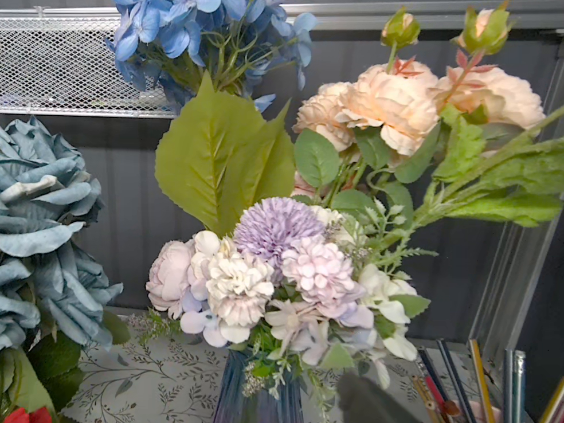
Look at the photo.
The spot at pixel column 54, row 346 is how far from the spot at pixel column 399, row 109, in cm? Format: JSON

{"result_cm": 27.0}

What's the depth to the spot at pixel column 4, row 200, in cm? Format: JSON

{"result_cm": 14.5}

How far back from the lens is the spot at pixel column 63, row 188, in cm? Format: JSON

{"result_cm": 16.5}

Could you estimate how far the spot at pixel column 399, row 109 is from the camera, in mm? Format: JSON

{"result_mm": 310}

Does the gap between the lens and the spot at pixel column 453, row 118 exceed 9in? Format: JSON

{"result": true}

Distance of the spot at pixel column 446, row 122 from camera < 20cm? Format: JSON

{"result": false}

